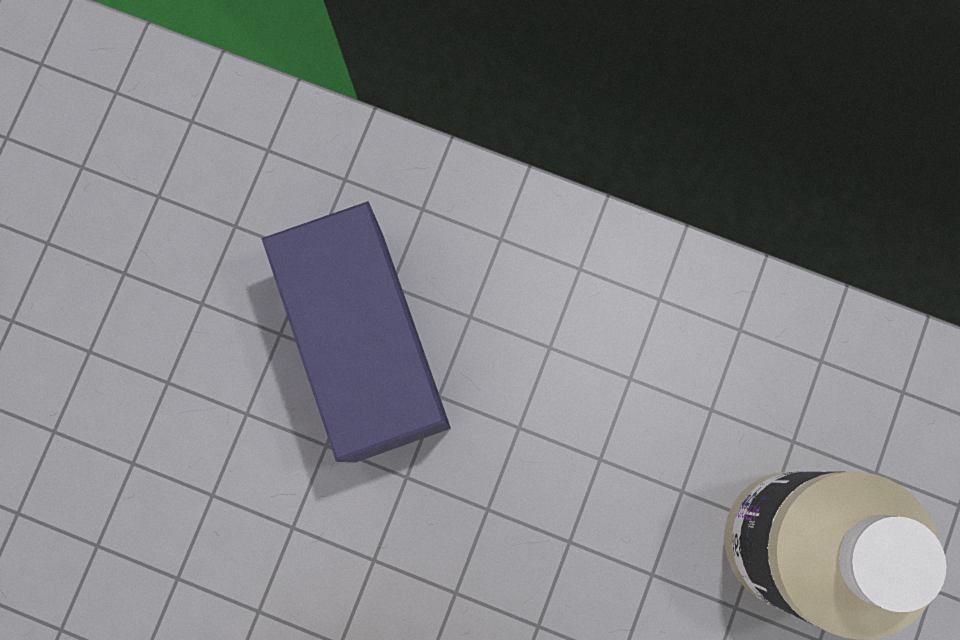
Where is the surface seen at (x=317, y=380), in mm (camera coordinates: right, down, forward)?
(-62, 23, 404)

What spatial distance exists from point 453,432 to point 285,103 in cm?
17.0

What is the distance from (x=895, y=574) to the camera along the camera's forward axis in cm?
33.8

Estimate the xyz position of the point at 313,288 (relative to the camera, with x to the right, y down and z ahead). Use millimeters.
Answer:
(-64, -12, 409)

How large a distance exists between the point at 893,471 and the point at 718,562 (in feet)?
0.285

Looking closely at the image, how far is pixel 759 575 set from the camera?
40.7 centimetres

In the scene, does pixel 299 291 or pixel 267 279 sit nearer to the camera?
pixel 299 291

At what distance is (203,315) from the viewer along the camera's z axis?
1.552ft

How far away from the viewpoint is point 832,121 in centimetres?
83.4

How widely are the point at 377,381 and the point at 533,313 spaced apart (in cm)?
9.7

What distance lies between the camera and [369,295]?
409 mm

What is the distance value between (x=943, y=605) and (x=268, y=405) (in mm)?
305

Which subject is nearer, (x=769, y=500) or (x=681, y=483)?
(x=769, y=500)

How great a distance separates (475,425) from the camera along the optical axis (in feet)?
1.528

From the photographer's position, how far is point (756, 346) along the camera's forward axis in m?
0.470

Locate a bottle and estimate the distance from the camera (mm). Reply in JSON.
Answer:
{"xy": [836, 550], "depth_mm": 355}

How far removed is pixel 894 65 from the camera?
0.716 m

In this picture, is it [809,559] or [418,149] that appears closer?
[809,559]
